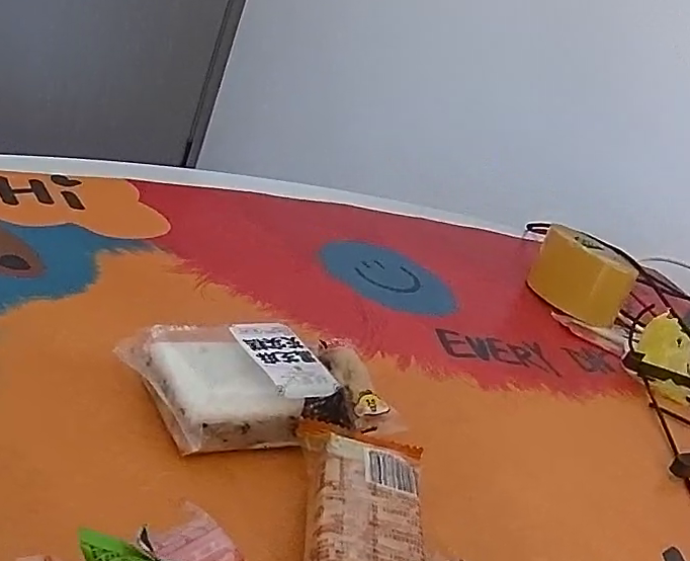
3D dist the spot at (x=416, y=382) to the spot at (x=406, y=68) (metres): 1.10
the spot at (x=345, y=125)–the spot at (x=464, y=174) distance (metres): 0.37
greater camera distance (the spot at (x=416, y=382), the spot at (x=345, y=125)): spot at (x=345, y=125)
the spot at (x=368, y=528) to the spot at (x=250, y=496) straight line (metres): 0.05
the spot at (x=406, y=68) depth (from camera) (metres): 1.38
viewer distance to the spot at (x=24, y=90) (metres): 1.74
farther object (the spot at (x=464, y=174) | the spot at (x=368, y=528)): spot at (x=464, y=174)
